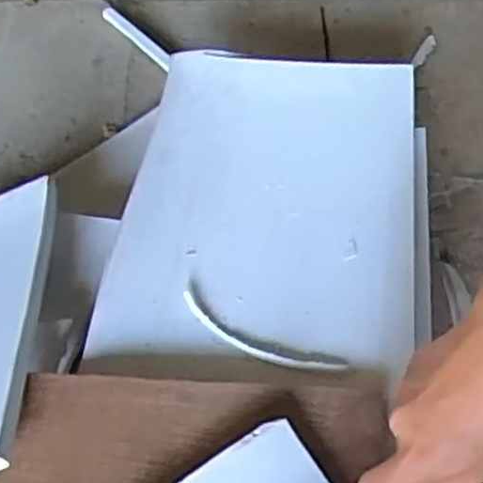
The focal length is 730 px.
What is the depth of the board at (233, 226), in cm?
55.9
